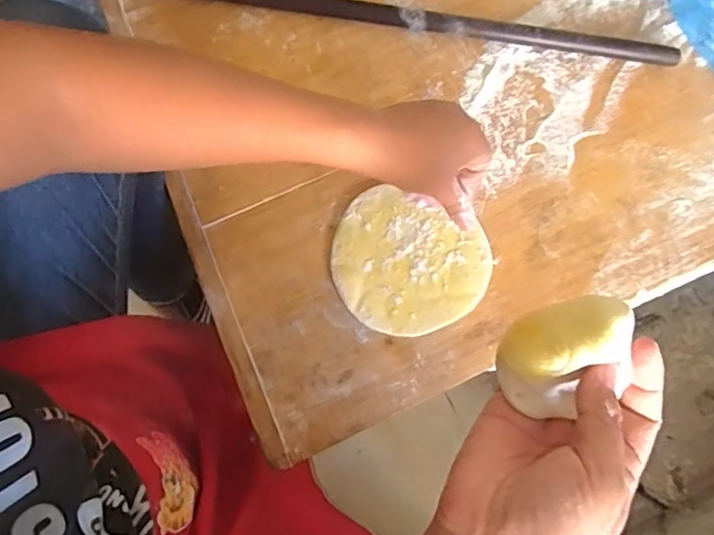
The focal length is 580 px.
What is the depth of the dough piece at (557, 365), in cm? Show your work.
Edges: (495, 358), (630, 358)
True size ≈ 7.3 cm
Size in pixels = 630 − 495 = 135 px
Distance = focal length × true size ÷ size in pixels = 580 × 7.3 ÷ 135 = 31.4 cm
